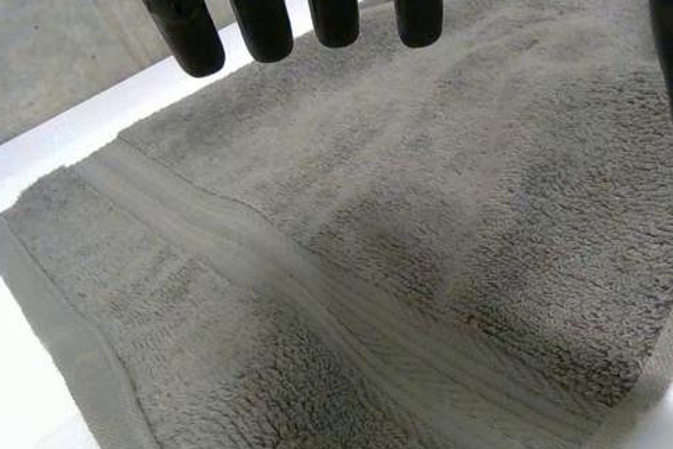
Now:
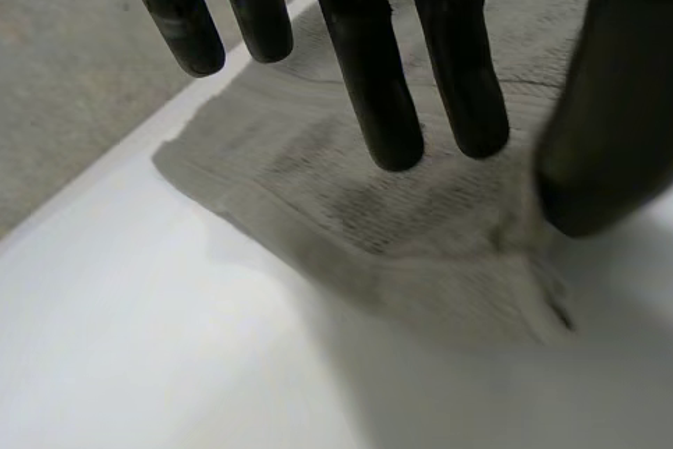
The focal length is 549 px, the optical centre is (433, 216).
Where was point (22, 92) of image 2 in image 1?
out of view
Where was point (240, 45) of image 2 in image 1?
[38, 127]
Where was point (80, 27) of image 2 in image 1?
out of view
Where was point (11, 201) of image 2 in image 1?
out of view
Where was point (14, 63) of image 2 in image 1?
out of view
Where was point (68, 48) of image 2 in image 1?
out of view
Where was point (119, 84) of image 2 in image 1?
out of view
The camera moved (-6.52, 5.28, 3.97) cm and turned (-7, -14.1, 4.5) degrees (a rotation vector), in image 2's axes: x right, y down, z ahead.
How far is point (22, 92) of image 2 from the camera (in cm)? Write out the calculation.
In image 1: out of view, so can't triangulate
Estimated depth ~ 56.6 cm
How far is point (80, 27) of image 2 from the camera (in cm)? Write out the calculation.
In image 1: out of view, so can't triangulate
Estimated depth ~ 57.2 cm
